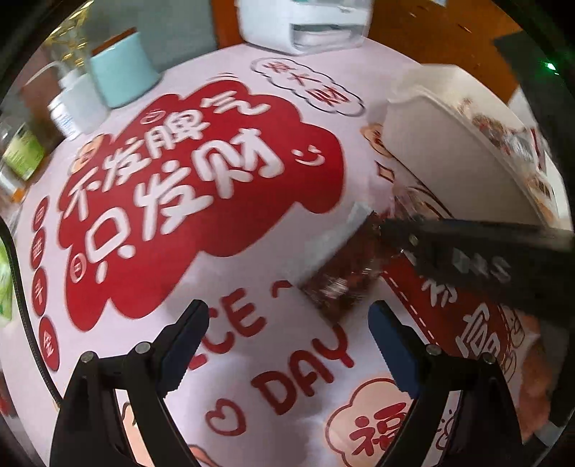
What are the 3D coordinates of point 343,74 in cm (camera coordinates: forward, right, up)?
(26.4, 9.1, 26.5)

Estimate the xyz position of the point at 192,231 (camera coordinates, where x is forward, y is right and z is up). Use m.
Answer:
(0.160, -0.072, 0.010)

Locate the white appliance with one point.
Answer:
(306, 25)

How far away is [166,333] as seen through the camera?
0.078m

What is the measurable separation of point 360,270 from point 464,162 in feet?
0.401

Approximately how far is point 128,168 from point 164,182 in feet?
0.217

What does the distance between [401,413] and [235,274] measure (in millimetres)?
162

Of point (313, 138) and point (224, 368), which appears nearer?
point (224, 368)

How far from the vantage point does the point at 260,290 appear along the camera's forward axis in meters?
0.144

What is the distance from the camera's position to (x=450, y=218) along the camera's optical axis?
0.326 ft

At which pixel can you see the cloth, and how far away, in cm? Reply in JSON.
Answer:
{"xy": [234, 359], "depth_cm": 12.6}

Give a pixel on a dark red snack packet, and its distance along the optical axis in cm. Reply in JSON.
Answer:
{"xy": [344, 272], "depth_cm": 14.3}

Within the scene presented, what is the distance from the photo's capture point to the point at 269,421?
4.33 inches

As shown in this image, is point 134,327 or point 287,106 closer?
point 134,327

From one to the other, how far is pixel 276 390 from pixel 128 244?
6.39 inches

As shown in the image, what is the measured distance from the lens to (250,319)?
137mm

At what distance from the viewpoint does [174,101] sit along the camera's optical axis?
23.5 centimetres

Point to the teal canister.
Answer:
(122, 68)

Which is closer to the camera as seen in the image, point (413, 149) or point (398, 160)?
point (413, 149)

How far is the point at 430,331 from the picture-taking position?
132 mm

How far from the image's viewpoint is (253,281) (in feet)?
0.480
